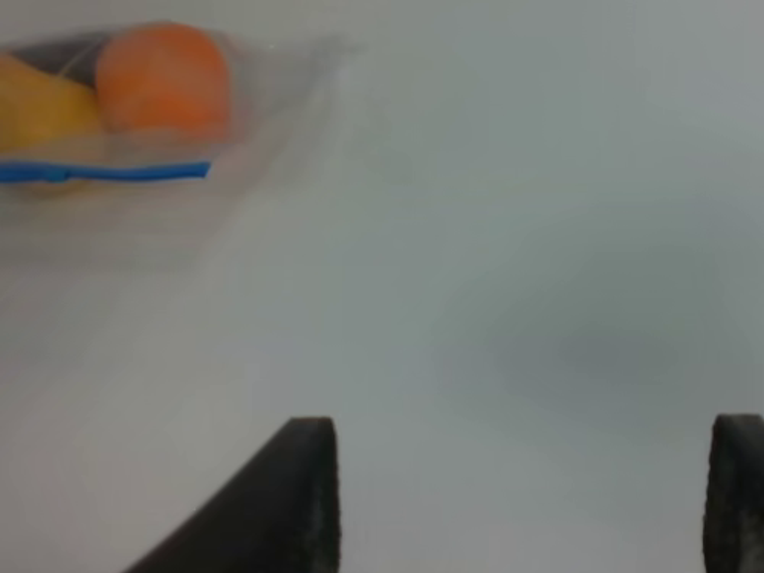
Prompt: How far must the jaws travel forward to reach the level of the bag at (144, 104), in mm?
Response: 394 mm

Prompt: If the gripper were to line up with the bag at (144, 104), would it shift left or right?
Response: left

